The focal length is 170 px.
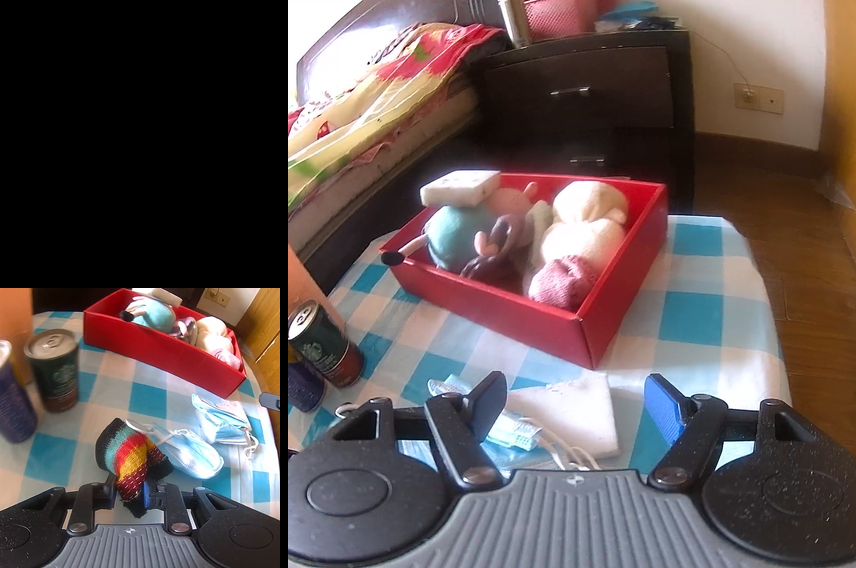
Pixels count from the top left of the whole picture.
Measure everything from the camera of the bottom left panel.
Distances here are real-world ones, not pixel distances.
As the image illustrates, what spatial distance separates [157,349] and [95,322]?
0.11 m

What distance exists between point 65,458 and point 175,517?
0.15 m

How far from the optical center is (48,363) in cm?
12.8

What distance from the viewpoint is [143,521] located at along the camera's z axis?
6.60 inches

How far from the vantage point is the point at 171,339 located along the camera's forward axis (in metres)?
0.23

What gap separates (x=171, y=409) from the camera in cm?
24.7

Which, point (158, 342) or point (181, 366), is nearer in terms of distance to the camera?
point (158, 342)

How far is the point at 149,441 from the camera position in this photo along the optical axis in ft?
0.48

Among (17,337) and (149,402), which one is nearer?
(17,337)

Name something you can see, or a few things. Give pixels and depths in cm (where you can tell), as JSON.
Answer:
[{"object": "red box", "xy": [161, 349], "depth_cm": 24.7}, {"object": "teal plush", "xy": [154, 317], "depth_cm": 22.5}, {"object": "orange bottle", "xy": [6, 310]}]

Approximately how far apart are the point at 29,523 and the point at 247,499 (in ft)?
0.90

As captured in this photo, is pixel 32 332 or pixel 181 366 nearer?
pixel 32 332

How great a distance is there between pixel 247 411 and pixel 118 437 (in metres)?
0.28

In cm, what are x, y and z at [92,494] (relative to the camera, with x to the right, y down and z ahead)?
(-2.5, 3.5, 8.4)

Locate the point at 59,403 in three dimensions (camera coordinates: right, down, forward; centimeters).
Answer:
(-9.2, -2.9, 18.1)

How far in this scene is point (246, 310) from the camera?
0.82m

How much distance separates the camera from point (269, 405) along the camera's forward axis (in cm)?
16.6

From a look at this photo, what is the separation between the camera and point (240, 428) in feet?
0.69
